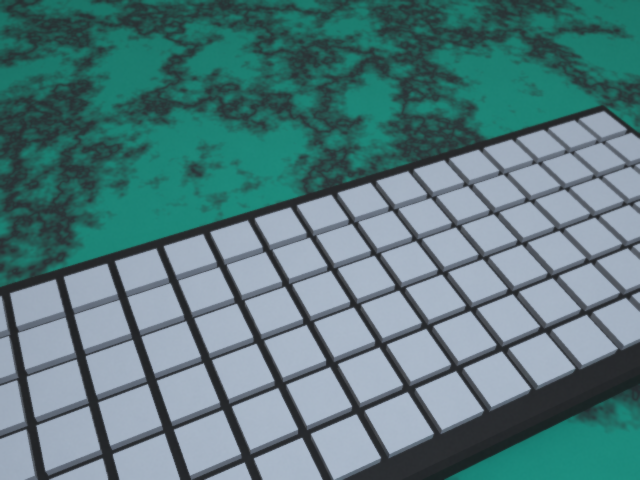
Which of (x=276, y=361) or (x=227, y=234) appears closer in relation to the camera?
(x=276, y=361)

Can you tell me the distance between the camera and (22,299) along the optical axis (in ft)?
0.768

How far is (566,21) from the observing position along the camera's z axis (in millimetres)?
421

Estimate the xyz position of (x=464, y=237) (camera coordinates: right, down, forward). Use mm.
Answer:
(59, -1, 266)

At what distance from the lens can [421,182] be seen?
11.29 inches

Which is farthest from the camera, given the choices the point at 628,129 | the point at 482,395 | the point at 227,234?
the point at 628,129

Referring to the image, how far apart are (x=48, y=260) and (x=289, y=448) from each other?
0.137 metres

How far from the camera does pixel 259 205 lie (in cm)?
29.5

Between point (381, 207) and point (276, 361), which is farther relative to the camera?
point (381, 207)

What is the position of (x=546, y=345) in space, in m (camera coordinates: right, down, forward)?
(0.079, 0.037, 0.227)

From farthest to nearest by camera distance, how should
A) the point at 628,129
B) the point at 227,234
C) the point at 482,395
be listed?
the point at 628,129, the point at 227,234, the point at 482,395

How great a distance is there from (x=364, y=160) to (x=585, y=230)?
0.108 metres

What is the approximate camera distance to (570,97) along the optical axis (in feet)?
1.187

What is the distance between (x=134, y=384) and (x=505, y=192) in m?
0.171

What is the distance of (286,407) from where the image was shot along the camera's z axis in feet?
0.682

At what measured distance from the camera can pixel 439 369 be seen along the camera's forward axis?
0.220 metres

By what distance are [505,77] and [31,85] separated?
26.5 centimetres

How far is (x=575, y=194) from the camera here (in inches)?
11.14

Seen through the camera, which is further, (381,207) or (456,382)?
(381,207)

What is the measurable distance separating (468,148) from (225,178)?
0.379 feet

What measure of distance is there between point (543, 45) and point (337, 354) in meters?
0.272

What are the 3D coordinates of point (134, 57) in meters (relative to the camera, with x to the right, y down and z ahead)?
(-0.107, -0.106, 0.376)

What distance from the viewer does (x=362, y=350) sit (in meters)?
0.227
